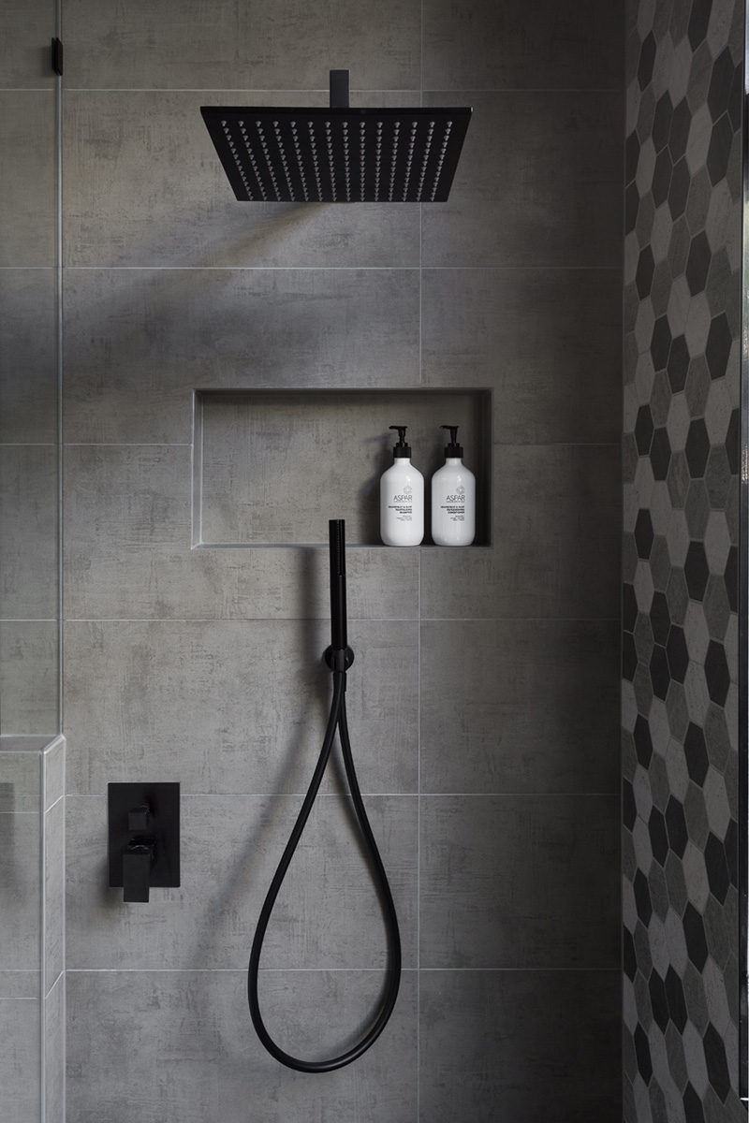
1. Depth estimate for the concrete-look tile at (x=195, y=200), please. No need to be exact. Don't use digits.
seven feet
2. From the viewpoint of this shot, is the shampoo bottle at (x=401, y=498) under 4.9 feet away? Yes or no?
no
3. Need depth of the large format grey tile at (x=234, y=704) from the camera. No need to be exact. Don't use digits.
seven feet
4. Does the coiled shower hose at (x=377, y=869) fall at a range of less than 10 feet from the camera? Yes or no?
yes
